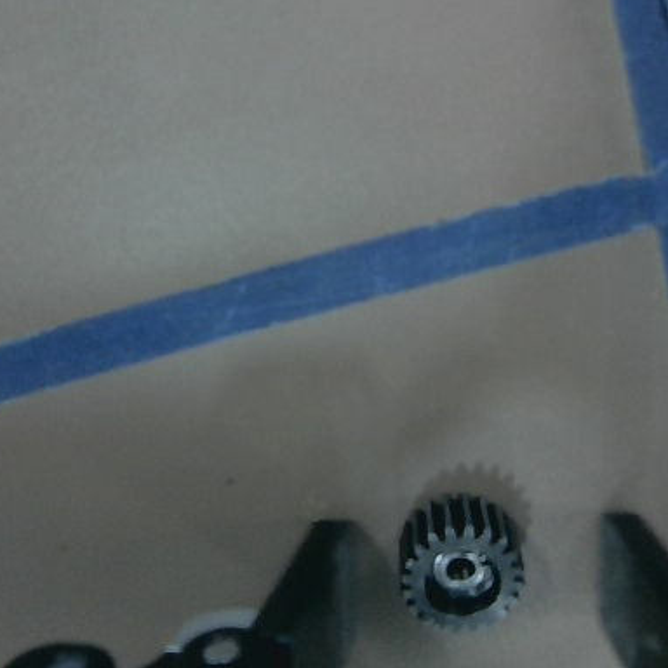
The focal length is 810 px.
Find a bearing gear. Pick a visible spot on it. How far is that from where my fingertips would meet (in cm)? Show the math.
Where the fingertips would meet: pixel (472, 556), depth ≈ 16.0 cm
Bearing gear: pixel (461, 564), depth ≈ 14.4 cm
Ahead = object depth - fingertip depth = 14.4 - 16.0 = -1.6 cm
Right of the fingertips ≈ -0.3 cm
Down from the fingertips ≈ -0.5 cm
Total distance = sqrt(ahead^2 + right^2 + down^2) = sqrt((-1.6)^2 + (-0.3)^2 + (-0.5)^2) = 1.7 cm
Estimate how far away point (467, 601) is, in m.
0.14
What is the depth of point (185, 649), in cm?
10.7
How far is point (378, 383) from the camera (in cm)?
14.1
